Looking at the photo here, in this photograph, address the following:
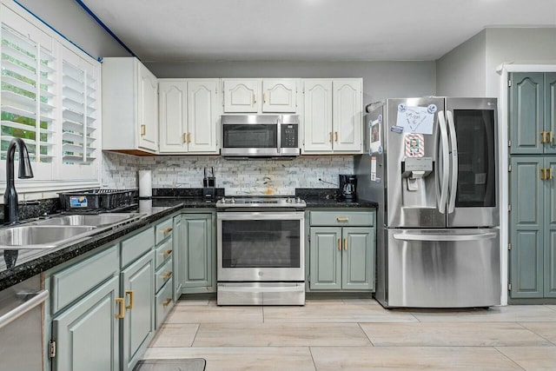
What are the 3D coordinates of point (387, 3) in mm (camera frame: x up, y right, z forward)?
(1332, 800, 2684)

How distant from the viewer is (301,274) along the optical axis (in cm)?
322

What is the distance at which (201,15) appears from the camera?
111 inches

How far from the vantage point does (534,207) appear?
310cm

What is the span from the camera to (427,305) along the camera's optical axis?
3.01m

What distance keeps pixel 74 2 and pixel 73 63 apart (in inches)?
18.0

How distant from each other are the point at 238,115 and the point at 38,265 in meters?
2.62

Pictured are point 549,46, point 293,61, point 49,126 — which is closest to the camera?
point 49,126

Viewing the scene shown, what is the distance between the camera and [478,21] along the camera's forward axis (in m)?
3.00

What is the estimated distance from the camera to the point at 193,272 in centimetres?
327

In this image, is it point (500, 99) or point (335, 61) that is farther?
point (335, 61)

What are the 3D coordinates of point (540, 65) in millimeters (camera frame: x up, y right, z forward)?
(1004, 2200, 3062)

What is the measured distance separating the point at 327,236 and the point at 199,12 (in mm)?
2125

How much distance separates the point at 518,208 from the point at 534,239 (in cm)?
30

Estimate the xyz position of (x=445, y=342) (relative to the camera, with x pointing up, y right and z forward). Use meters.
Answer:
(-1.07, 1.13, 2.48)

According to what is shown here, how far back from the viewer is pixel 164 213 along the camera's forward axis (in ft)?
8.34

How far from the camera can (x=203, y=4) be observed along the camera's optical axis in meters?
2.67

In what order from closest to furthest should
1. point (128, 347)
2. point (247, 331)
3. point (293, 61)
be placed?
1. point (128, 347)
2. point (247, 331)
3. point (293, 61)

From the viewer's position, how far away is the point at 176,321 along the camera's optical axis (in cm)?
285

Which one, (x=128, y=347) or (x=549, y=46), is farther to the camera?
(x=549, y=46)

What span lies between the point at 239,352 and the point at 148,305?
65 cm

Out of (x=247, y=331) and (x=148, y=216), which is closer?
(x=148, y=216)

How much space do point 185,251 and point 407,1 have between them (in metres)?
2.67
